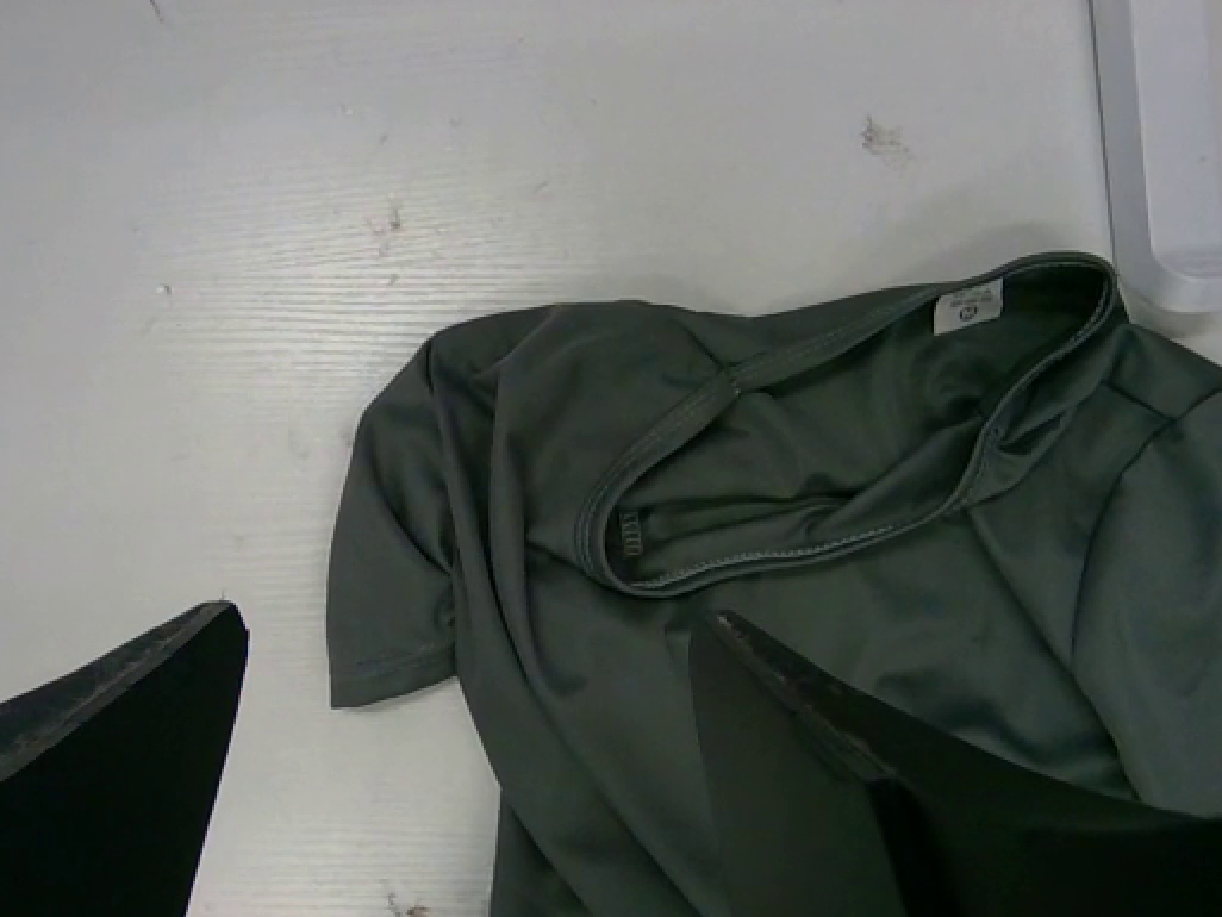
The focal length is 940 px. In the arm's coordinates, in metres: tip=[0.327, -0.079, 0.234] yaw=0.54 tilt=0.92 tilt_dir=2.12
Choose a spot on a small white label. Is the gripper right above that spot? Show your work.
Small white label: at (977, 303)
Where the gripper would land: (487, 587)
Gap right in the picture ≈ 0.184 m
Gap up in the picture ≈ 0.107 m
Picture right, in the arm's axes = (cos(yaw), sin(yaw)) = (cos(0.54), sin(0.54)) = (0.858, 0.514)
Picture up, in the arm's axes = (-sin(yaw), cos(yaw)) = (-0.514, 0.858)
Move = gap right · picture right + gap up · picture up = 0.184 · (0.858, 0.514) + 0.107 · (-0.514, 0.858) = (0.103, 0.186) m
New position = tip + move = (0.327, -0.079) + (0.103, 0.186) = (0.430, 0.107) m
Length of the move = √(0.103² + 0.186²) = 0.213 m
Lined up (within 0.02 m)? 0.213 ≥ 0.02, so no
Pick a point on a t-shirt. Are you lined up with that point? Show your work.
T-shirt: at (984, 494)
Where the gripper would land: (487, 587)
Gap right in the picture ≈ 0.181 m
Gap up in the picture ≈ 0.034 m
Picture right, in the arm's axes = (cos(yaw), sin(yaw)) = (cos(0.54), sin(0.54)) = (0.858, 0.514)
Picture up, in the arm's axes = (-sin(yaw), cos(yaw)) = (-0.514, 0.858)
Move = gap right · picture right + gap up · picture up = 0.181 · (0.858, 0.514) + 0.034 · (-0.514, 0.858) = (0.138, 0.122) m
New position = tip + move = (0.327, -0.079) + (0.138, 0.122) = (0.465, 0.043) m
Length of the move = √(0.138² + 0.122²) = 0.184 m
Lined up (within 0.02 m)? 0.184 ≥ 0.02, so no
